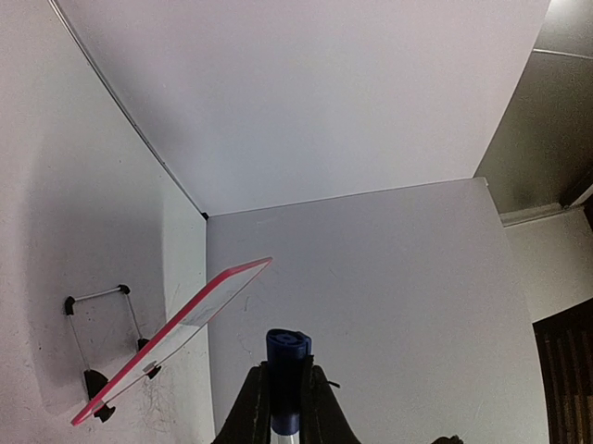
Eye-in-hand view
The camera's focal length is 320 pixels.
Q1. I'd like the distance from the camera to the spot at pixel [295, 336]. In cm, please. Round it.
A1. ~9 cm

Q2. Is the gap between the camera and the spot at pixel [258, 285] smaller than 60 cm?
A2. No

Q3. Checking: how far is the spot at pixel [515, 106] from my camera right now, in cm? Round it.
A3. ~72 cm

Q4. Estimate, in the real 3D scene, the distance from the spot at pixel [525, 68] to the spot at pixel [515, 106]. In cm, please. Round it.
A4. ~15 cm

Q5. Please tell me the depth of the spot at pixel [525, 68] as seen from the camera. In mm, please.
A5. ~595 mm

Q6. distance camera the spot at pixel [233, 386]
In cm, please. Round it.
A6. ~77 cm

